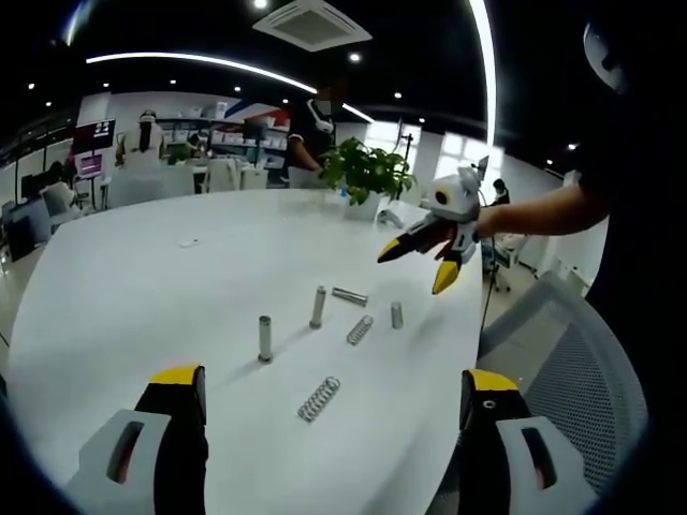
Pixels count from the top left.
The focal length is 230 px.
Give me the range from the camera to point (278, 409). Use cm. Roughly 17.0 centimeters from the viewpoint.
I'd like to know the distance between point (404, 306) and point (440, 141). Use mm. Looks like 5162 millimeters.
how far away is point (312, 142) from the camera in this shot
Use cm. Approximately 129.2 centimeters.
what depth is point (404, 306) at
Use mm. Approximately 374 millimeters.
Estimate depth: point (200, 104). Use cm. About 298.9 centimeters from the camera.
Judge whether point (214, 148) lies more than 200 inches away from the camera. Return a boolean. False
